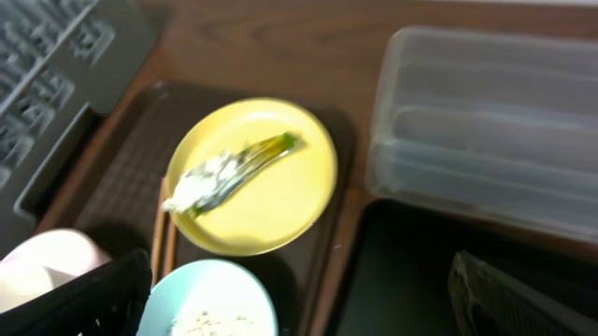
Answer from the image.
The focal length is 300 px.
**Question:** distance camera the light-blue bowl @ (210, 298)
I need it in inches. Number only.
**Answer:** 11.1

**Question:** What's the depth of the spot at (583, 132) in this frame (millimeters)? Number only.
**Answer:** 314

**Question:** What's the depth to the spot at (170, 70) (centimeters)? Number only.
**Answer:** 44.6

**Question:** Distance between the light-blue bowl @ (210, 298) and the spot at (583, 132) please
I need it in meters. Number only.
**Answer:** 0.414

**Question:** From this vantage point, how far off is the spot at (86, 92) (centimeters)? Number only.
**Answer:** 38.4

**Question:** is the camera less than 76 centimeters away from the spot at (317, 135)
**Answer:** Yep.

